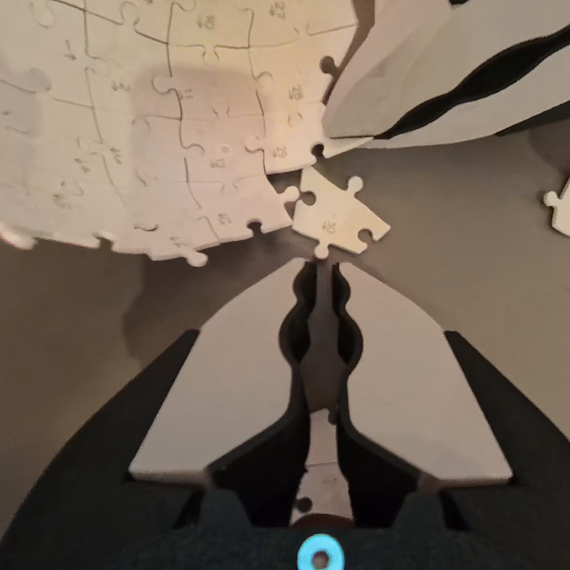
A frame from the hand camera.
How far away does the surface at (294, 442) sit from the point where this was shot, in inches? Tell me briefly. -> In camera coordinates, the surface at (294, 442) has a depth of 2.7 in.
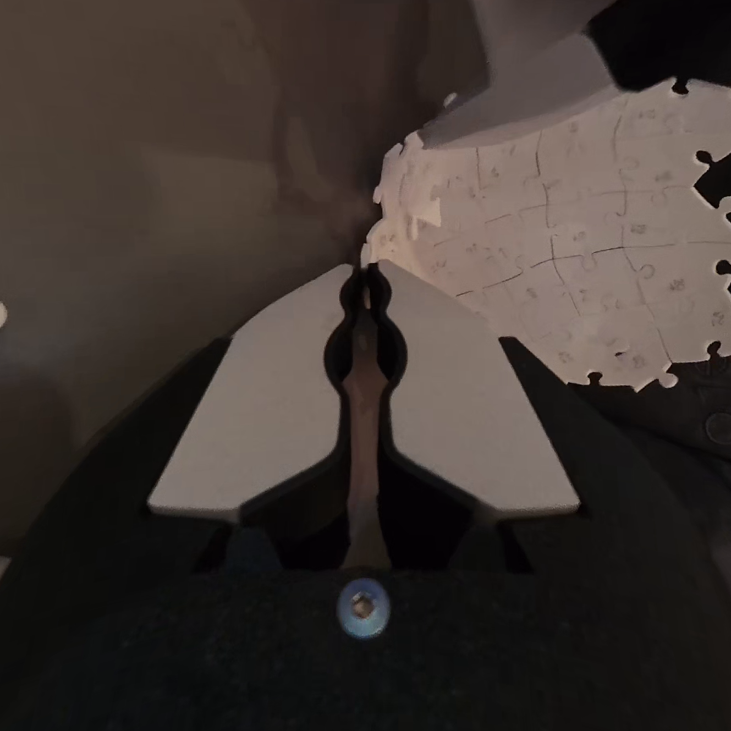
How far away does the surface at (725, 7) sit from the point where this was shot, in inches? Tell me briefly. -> In camera coordinates, the surface at (725, 7) has a depth of 2.3 in.
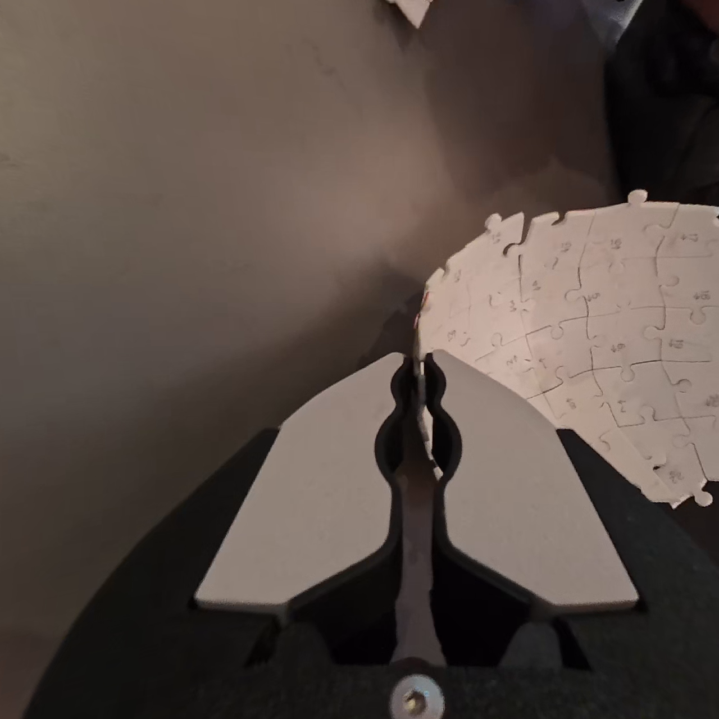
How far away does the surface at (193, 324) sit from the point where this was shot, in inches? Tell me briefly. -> In camera coordinates, the surface at (193, 324) has a depth of 4.8 in.
